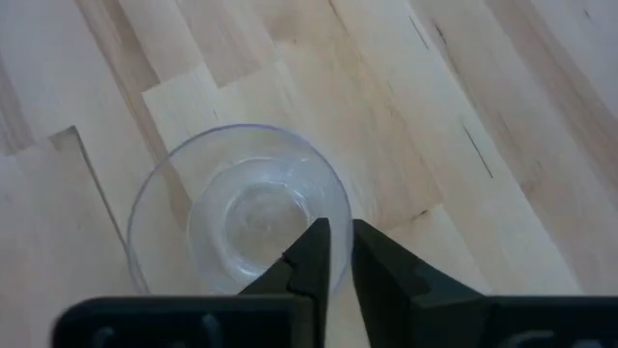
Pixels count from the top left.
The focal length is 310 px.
gripper approach offset of the cup @ (241, 217)	6.4 cm.
L/R of the cup @ (241, 217) w.r.t. gripper	Left.
